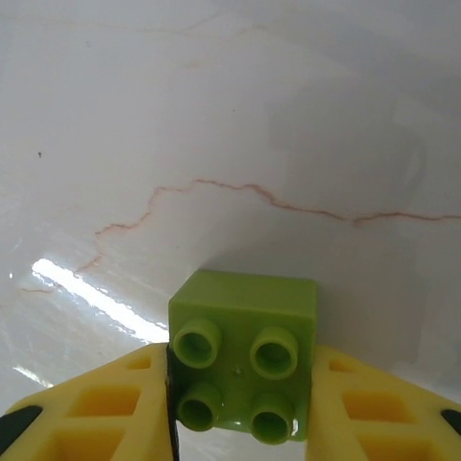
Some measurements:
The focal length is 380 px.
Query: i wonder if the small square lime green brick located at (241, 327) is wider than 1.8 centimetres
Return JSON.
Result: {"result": true}
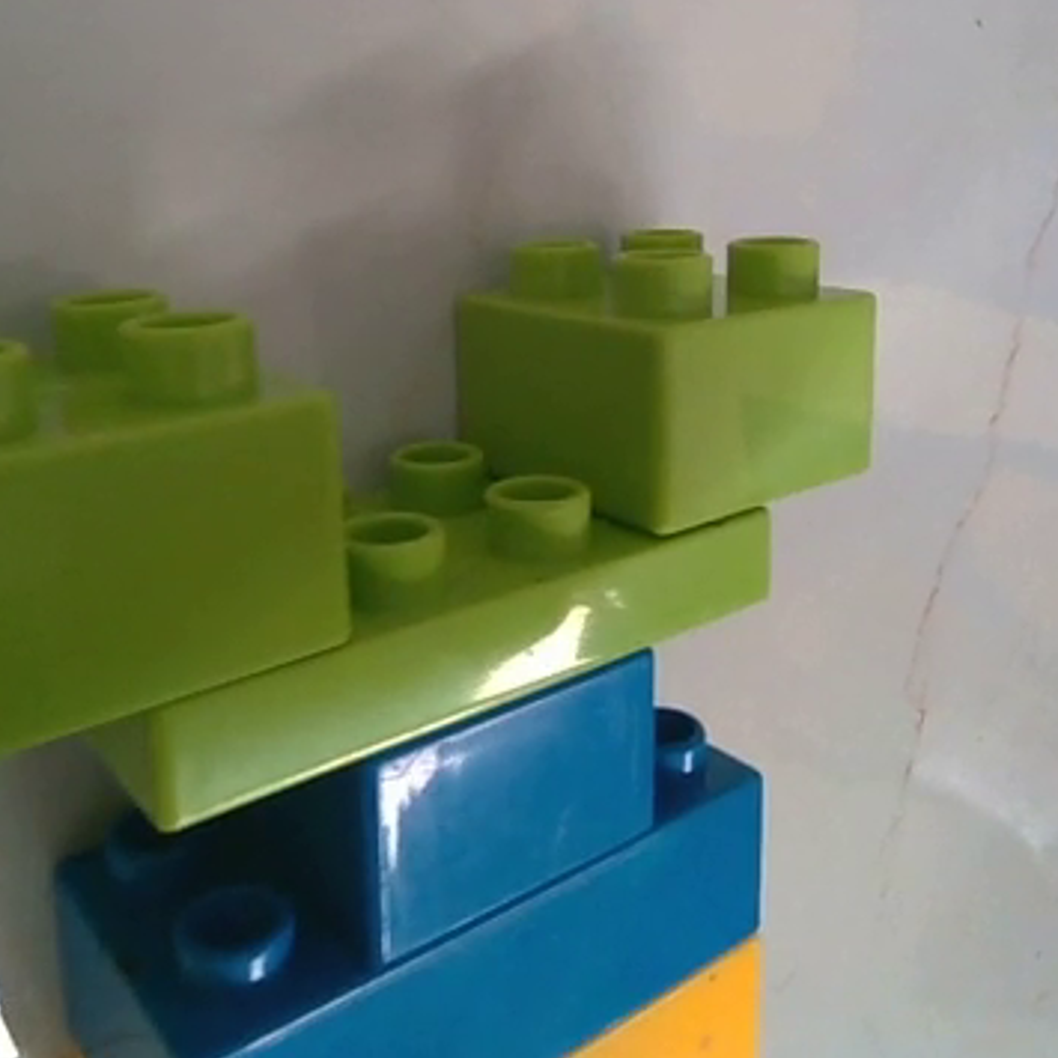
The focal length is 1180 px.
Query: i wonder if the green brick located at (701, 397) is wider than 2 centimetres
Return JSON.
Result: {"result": true}
